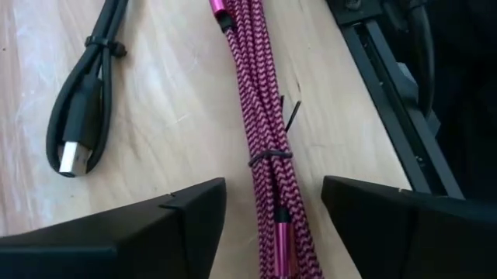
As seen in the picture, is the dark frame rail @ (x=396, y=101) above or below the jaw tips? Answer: above
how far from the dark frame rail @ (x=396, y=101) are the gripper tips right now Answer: 7.7 centimeters
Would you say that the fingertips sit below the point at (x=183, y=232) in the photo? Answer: no
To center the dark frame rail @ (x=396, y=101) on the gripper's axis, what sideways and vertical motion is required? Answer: right by 6.4 centimeters, then up by 3.1 centimeters
